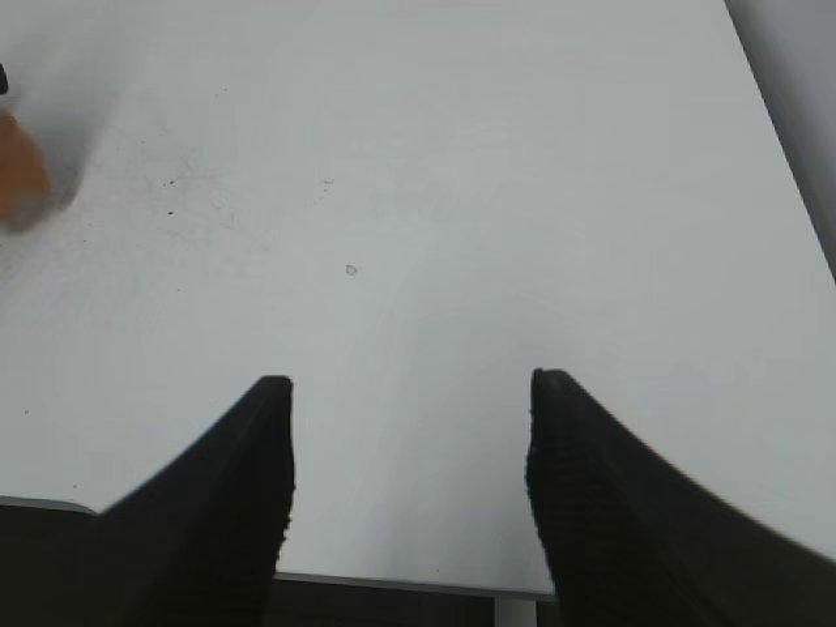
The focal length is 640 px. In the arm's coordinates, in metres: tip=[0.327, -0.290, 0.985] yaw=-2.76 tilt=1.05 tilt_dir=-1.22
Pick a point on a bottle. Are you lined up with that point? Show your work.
Bottle: pixel (20, 171)
Going straight down, the gripper lands at: (379, 624)
Offset right in the picture ≈ -0.233 m
Offset up in the picture ≈ 0.254 m
Picture right, in the arm's axes = (cos(yaw), sin(yaw)) = (cos(-2.76), sin(-2.76)) = (-0.928, -0.372)
Picture up, in the arm's axes = (-sin(yaw), cos(yaw)) = (0.372, -0.928)
Move = offset right * picture right + offset up * picture up = -0.233 * (-0.928, -0.372) + 0.254 * (0.372, -0.928) = (0.311, -0.149) m
New position = tip + move = (0.327, -0.290) + (0.311, -0.149) = (0.638, -0.439) m
Length of the move = sqrt(0.311^2 + (-0.149)^2) = 0.345 m
Lined up (within 0.02 m)? 0.345 >= 0.02, so no
